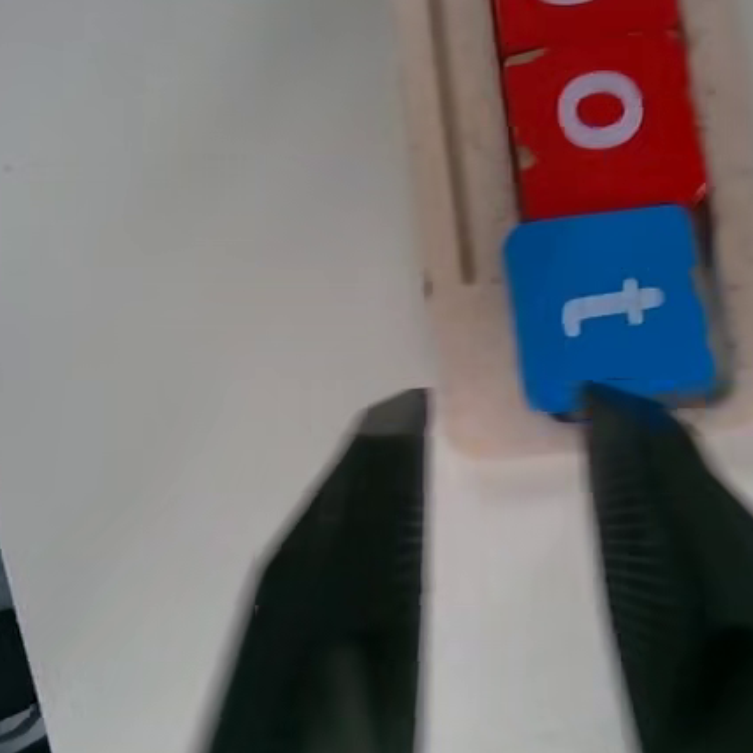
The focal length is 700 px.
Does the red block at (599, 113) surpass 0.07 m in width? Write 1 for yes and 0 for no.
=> 0
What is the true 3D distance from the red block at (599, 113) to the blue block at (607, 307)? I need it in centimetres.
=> 3.4 cm
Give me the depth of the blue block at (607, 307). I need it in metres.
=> 0.111 m
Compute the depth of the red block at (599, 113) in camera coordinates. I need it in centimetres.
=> 11.8 cm
